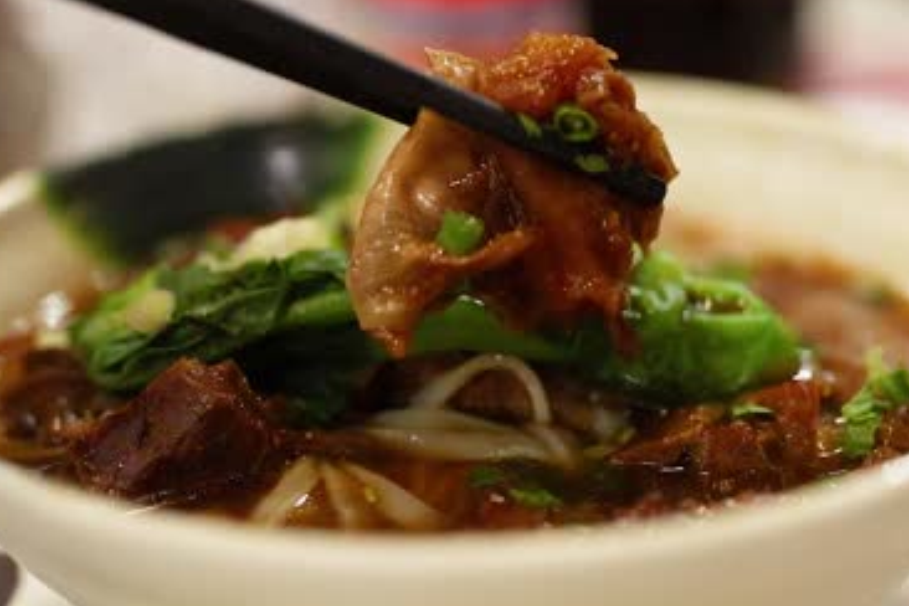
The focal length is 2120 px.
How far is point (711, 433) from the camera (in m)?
0.333
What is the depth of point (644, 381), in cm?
34.8
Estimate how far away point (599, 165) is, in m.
0.319
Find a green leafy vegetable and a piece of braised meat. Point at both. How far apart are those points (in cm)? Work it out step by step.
Green leafy vegetable: pixel (334, 346), depth ≈ 34.9 cm
Piece of braised meat: pixel (510, 197), depth ≈ 32.1 cm
Gap across the image ≈ 3.7 cm
Depth gap = 34.9 − 32.1 = 2.8 cm
Total distance = √(gap across the image² + depth gap²) = √(3.7² + 2.8²) = 4.6 cm
